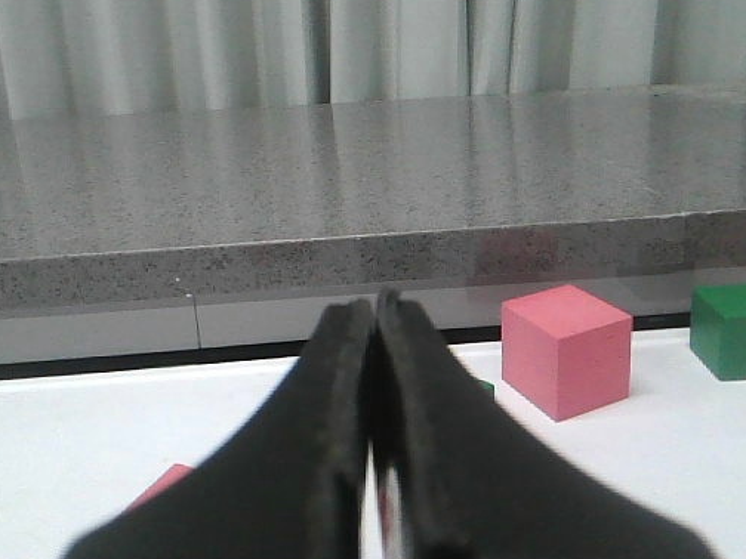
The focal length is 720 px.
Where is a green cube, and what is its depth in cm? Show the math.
Pixel: (743, 326)
Opposite edges: (743, 284), (743, 379)
Span in pixels = 379 − 284 = 95 px
Real span ≈ 6.7 cm
Depth = focal length × real span / span in pixels = 720 × 6.7 / 95 = 50.8 cm
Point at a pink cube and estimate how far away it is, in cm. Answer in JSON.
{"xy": [566, 339], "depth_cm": 45.5}
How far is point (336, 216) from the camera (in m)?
0.589
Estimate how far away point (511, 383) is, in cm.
51.0
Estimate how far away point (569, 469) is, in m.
0.070
